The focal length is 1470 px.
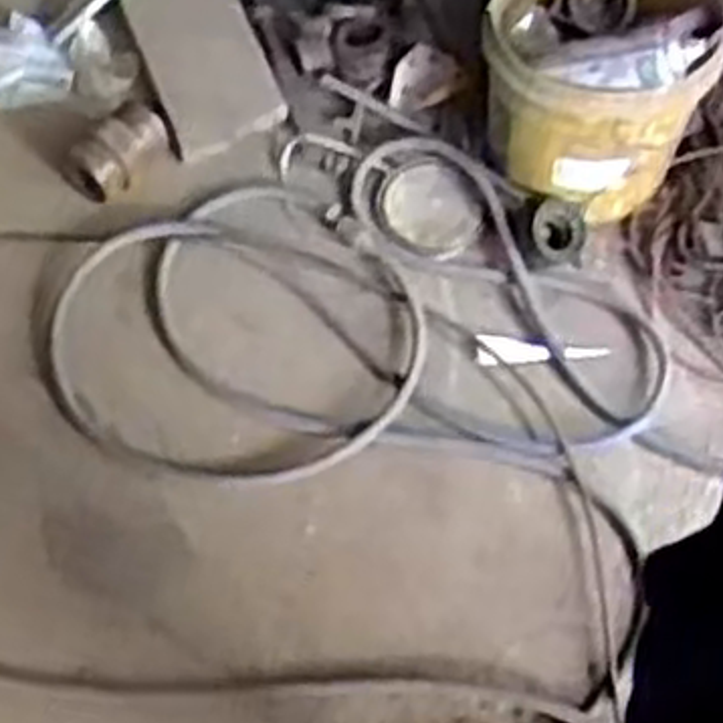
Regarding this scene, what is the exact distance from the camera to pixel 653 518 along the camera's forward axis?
1.674 meters

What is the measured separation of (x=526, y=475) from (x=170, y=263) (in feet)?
1.700

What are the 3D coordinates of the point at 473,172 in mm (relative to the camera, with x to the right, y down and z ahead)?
(145, -244, 1908)

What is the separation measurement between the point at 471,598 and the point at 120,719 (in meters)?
0.406

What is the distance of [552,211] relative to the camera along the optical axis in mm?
1849

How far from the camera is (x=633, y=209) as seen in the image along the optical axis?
185.9cm

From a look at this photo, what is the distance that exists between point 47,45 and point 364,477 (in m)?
0.774

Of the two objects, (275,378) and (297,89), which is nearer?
(275,378)

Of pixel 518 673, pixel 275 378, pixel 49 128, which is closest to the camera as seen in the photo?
pixel 518 673

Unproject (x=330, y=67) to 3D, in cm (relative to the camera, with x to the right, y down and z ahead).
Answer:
(-4.2, -39.5, 197.8)

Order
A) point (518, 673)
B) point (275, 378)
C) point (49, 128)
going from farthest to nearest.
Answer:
point (49, 128) → point (275, 378) → point (518, 673)

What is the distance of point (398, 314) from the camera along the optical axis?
1.842 meters

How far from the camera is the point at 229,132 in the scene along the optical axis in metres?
1.937

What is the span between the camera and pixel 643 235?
1860mm

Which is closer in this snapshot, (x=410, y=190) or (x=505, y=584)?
(x=505, y=584)

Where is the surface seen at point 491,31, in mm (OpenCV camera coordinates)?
(151, -384, 1716)

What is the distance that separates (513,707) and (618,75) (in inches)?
27.38

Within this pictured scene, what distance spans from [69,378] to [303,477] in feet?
1.061

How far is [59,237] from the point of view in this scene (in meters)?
1.858

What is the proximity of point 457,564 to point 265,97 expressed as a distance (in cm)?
68.8

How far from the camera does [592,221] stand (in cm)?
186.3

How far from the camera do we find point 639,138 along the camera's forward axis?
1.716 metres
